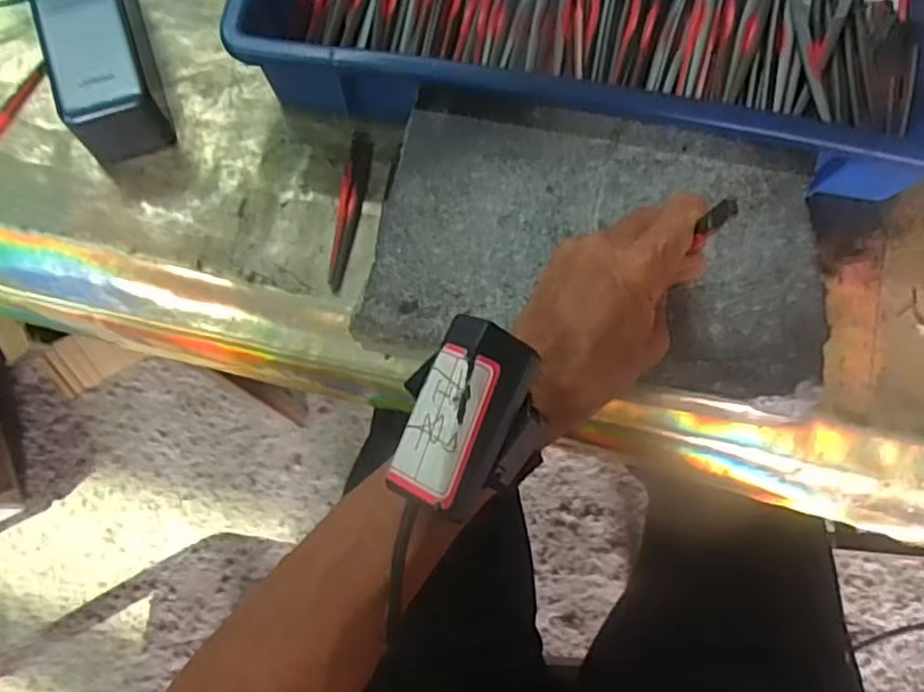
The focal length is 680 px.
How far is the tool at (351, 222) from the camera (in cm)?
43.1
